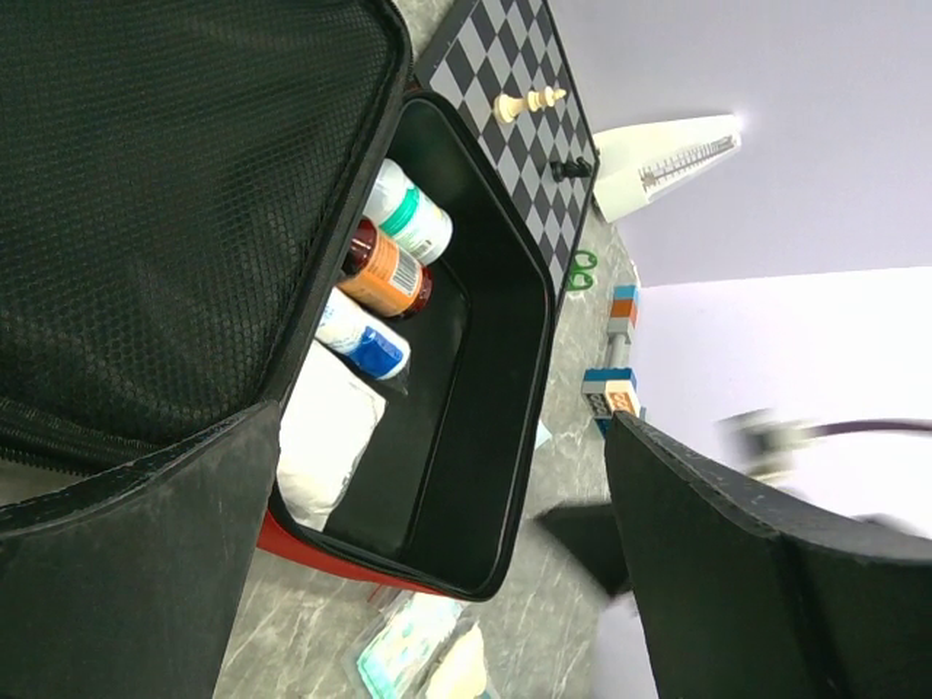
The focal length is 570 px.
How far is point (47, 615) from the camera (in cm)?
6.7
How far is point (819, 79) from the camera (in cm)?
67.1
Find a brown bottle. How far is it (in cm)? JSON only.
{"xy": [386, 280], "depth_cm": 33.7}
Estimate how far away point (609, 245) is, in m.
0.898
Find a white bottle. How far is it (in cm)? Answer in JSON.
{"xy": [405, 214], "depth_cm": 35.5}
